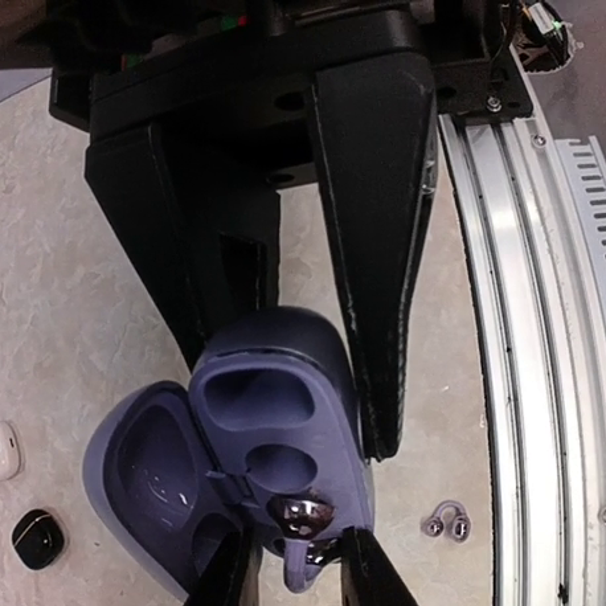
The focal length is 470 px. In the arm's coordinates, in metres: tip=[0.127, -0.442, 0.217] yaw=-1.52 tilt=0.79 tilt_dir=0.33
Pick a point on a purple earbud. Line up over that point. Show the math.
Purple earbud: at (303, 545)
Going straight down, the gripper lands at: (298, 549)
Offset right in the picture ~ 0.004 m
Offset up in the picture ~ 0.003 m
Picture right, in the arm's axes = (cos(yaw), sin(yaw)) = (cos(-1.52), sin(-1.52)) = (0.051, -0.999)
Picture up, in the arm's axes = (-sin(yaw), cos(yaw)) = (0.999, 0.051)
Move = offset right * picture right + offset up * picture up = 0.004 * (0.051, -0.999) + 0.003 * (0.999, 0.051) = (0.003, -0.004) m
Goal = tip + move = (0.127, -0.442) + (0.003, -0.004) = (0.130, -0.446) m
Distance to move = sqrt(0.003**2 + (-0.004)**2) = 0.005 m
Lined up before the move (within 0.02 m)? 0.005 < 0.02, so yes
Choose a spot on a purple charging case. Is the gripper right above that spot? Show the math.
Purple charging case: at (266, 398)
Going straight down, the gripper lands at: (298, 549)
Offset right in the picture ~ 0.003 m
Offset up in the picture ~ 0.031 m
Picture right, in the arm's axes = (cos(yaw), sin(yaw)) = (cos(-1.52), sin(-1.52)) = (0.051, -0.999)
Picture up, in the arm's axes = (-sin(yaw), cos(yaw)) = (0.999, 0.051)
Move = offset right * picture right + offset up * picture up = 0.003 * (0.051, -0.999) + 0.031 * (0.999, 0.051) = (0.031, -0.001) m
Goal = tip + move = (0.127, -0.442) + (0.031, -0.001) = (0.158, -0.443) m
Distance to move = sqrt(0.031**2 + (-0.001)**2) = 0.031 m
Lined up (within 0.02 m)? 0.031 >= 0.02, so no
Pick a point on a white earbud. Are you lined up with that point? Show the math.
White earbud: at (1, 451)
Going straight down, the gripper lands at: (298, 549)
Offset right in the picture ~ -0.323 m
Offset up in the picture ~ 0.014 m
Picture right, in the arm's axes = (cos(yaw), sin(yaw)) = (cos(-1.52), sin(-1.52)) = (0.051, -0.999)
Picture up, in the arm's axes = (-sin(yaw), cos(yaw)) = (0.999, 0.051)
Move = offset right * picture right + offset up * picture up = -0.323 * (0.051, -0.999) + 0.014 * (0.999, 0.051) = (-0.002, 0.323) m
Goal = tip + move = (0.127, -0.442) + (-0.002, 0.323) = (0.125, -0.119) m
Distance to move = sqrt((-0.002)**2 + 0.323**2) = 0.323 m
Lined up (within 0.02 m)? 0.323 >= 0.02, so no
